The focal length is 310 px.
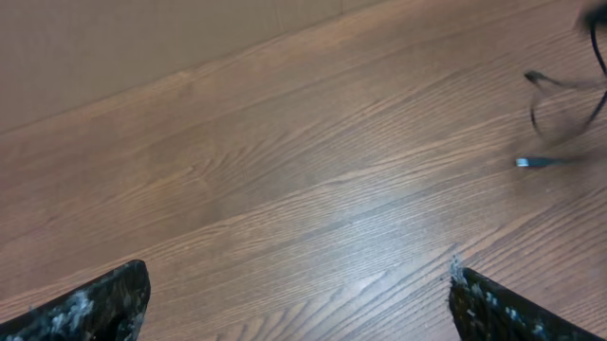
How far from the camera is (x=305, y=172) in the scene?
0.522 meters

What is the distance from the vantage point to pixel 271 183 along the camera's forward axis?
0.520m

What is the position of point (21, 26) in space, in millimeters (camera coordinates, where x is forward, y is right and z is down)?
(515, -477, -244)

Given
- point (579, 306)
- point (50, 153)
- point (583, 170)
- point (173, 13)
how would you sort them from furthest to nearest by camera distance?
point (50, 153)
point (173, 13)
point (583, 170)
point (579, 306)

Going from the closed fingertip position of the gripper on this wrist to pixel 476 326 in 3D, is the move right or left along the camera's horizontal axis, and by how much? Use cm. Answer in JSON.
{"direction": "right", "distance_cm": 4.8}

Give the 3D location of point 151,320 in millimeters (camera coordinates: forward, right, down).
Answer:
(444, -223, 218)

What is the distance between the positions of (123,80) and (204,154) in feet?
0.901

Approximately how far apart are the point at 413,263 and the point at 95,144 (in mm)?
627

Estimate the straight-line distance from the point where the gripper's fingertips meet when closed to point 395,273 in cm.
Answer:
37.7

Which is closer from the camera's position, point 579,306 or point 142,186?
point 579,306

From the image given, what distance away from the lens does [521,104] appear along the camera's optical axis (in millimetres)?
529

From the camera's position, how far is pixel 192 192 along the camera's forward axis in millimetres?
532

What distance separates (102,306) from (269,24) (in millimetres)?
680

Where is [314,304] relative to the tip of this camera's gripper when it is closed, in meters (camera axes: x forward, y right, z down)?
(0.332, 0.014, 0.152)

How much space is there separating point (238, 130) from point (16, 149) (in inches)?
18.73

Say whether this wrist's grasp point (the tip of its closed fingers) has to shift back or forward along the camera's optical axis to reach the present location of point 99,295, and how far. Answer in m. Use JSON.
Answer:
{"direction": "back", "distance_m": 0.023}

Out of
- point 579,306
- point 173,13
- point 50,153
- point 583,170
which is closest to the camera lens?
point 579,306

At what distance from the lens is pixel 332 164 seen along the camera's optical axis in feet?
1.716

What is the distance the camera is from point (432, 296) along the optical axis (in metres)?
0.413

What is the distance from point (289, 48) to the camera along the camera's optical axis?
0.662m

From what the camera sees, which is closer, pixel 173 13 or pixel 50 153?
pixel 173 13

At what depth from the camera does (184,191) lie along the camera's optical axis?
21.06 inches

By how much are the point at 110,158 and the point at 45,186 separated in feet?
0.424

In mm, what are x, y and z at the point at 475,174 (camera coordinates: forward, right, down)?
(483, 269, 6)

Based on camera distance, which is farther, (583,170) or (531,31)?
(531,31)

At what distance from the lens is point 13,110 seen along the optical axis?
2.066 feet

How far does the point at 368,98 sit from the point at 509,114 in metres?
0.241
